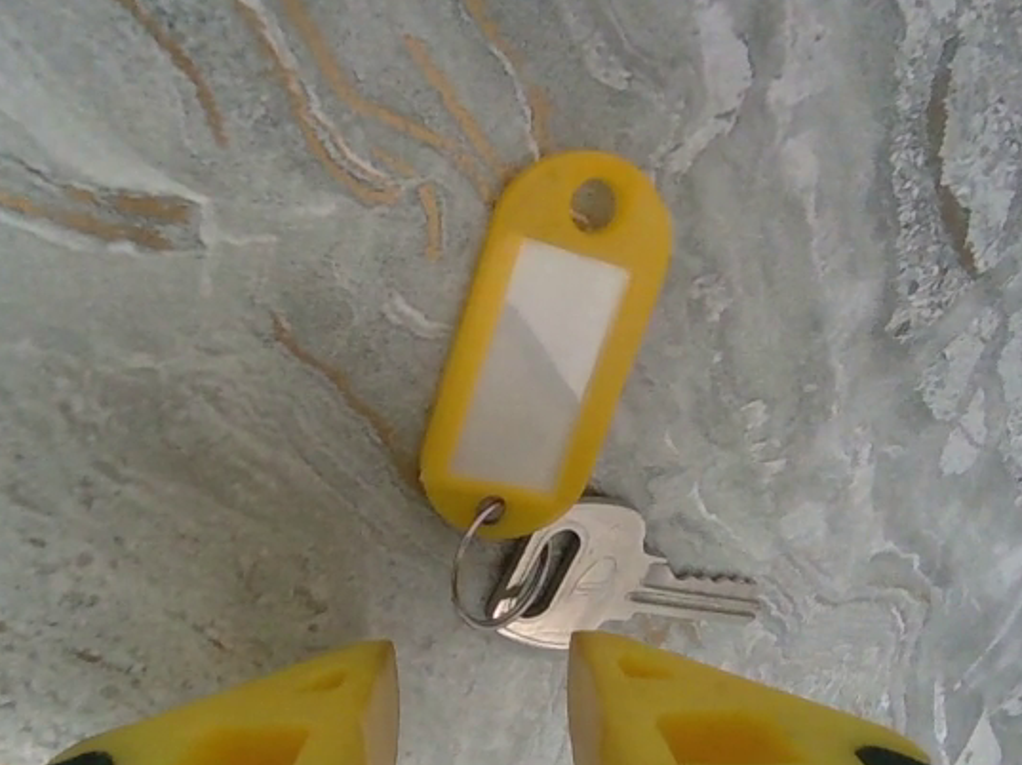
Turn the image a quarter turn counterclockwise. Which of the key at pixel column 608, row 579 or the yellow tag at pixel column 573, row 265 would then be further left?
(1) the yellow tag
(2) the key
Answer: (1)
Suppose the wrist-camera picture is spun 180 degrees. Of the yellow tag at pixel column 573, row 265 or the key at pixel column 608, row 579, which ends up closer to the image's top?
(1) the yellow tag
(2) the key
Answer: (2)
